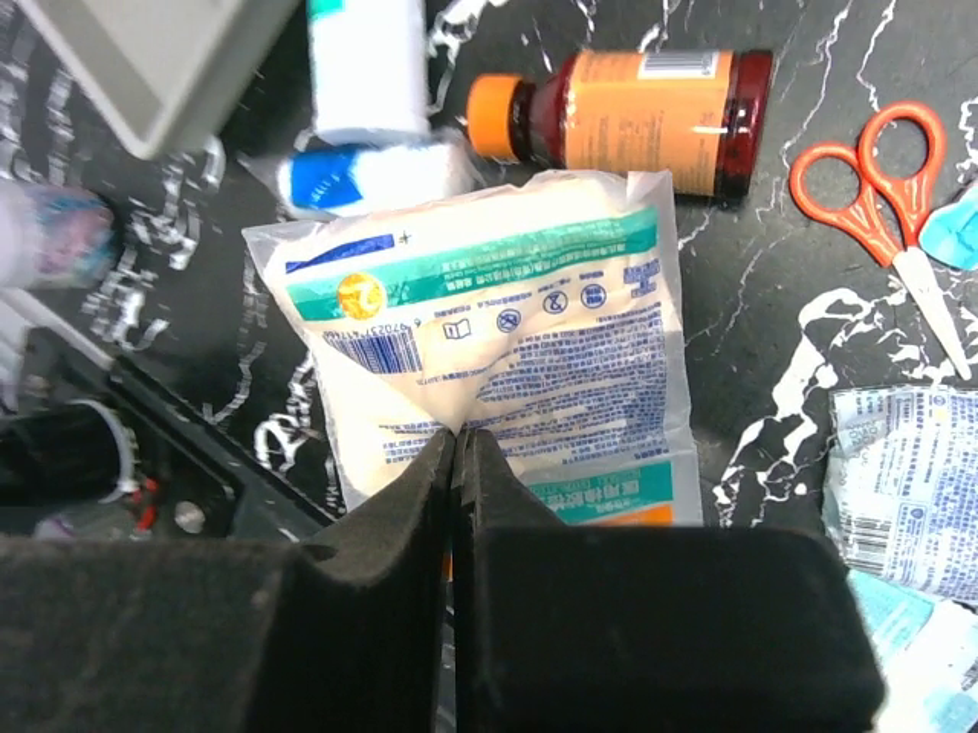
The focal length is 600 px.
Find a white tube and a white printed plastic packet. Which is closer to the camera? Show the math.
White tube: pixel (367, 69), depth ≈ 22.3 cm
White printed plastic packet: pixel (505, 336), depth ≈ 12.6 cm
Comparison: 12.6 < 22.3
Closer to the camera: white printed plastic packet
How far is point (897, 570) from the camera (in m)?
0.203
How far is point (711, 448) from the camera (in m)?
0.233
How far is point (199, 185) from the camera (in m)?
0.320
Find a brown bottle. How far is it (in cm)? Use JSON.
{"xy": [642, 104], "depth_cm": 18.2}
